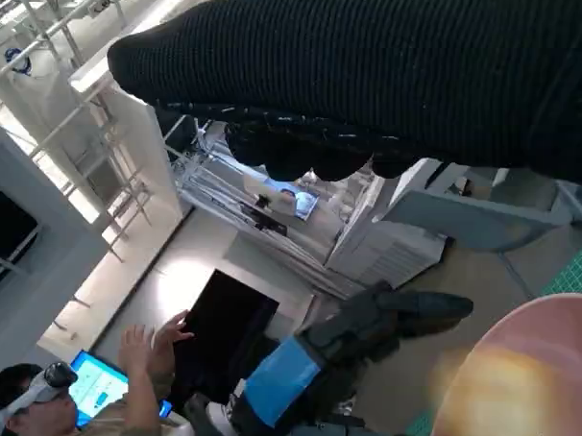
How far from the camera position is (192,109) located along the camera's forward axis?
9.0 cm

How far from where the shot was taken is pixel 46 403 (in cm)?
96.2

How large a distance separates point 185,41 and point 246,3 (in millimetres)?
15

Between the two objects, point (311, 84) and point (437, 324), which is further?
point (437, 324)

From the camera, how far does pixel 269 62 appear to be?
3.10 inches

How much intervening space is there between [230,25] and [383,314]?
17.6 centimetres

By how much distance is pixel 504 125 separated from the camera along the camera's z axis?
0.07 meters

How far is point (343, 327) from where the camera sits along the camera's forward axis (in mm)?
213

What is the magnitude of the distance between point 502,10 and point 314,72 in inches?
1.32

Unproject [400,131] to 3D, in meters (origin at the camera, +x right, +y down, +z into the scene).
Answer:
(0.022, -0.017, 0.076)

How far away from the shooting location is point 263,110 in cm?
8.4

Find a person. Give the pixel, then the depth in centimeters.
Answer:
(50, 418), 95.6 centimeters

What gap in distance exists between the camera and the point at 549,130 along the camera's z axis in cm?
6.5

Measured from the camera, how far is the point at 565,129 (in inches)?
2.50

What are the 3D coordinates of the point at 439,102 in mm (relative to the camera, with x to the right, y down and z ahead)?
(27, -21, 71)

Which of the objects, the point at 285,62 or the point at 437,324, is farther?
the point at 437,324

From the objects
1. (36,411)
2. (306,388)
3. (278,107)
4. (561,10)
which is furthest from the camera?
(36,411)
